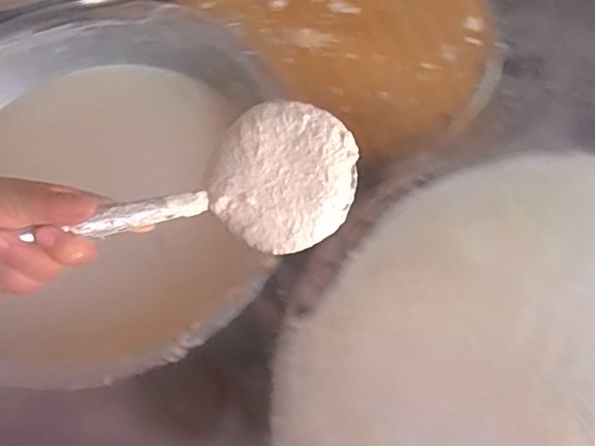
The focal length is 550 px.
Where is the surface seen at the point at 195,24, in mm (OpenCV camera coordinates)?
(-154, -299, 837)

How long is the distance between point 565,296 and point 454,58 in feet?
1.804

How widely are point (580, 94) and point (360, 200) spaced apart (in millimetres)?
1254

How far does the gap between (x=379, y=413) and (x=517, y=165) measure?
328mm

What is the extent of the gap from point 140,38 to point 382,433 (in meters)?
0.666

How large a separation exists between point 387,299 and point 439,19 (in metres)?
0.653

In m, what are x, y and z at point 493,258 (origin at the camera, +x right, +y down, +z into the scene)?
(0.210, 0.038, 0.599)

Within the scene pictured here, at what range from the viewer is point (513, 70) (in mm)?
1628

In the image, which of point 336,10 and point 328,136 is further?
point 336,10

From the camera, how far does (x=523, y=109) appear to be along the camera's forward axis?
1.580 metres

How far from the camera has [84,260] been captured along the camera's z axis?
1.214 ft

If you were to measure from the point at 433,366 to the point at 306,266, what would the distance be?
173mm

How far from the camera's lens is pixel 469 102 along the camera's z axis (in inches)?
37.66

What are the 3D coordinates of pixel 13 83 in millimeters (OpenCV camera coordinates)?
(-429, -211, 828)

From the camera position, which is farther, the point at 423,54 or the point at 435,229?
the point at 423,54

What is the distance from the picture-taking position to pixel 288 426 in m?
0.546

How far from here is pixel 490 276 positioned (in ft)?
1.938

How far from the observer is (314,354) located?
0.575m

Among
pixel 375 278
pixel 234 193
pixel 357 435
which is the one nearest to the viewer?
pixel 234 193

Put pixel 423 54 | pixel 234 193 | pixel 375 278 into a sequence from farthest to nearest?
pixel 423 54
pixel 375 278
pixel 234 193

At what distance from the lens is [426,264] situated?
1.978 ft

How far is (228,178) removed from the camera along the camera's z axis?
426 mm

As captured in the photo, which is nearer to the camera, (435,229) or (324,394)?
(324,394)
